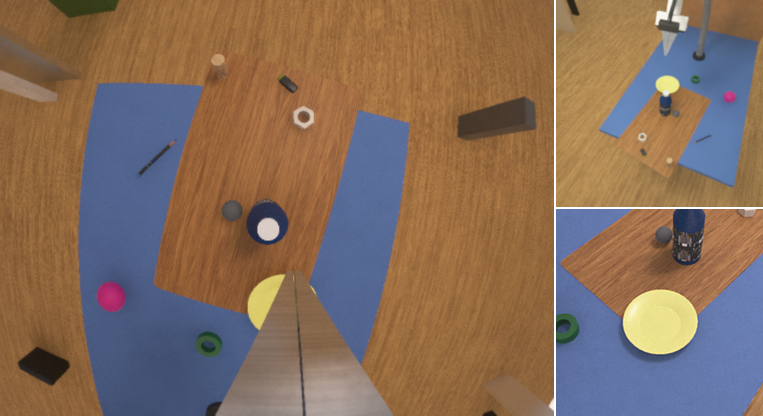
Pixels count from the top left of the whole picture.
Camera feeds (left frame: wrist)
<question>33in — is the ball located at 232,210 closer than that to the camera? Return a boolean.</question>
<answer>true</answer>
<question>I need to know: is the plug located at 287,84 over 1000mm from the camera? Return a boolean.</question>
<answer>false</answer>
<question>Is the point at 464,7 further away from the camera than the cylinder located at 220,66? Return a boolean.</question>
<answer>true</answer>
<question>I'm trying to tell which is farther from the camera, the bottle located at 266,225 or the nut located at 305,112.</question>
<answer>the nut</answer>
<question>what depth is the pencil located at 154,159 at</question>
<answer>515mm</answer>
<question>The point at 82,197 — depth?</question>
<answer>518mm</answer>
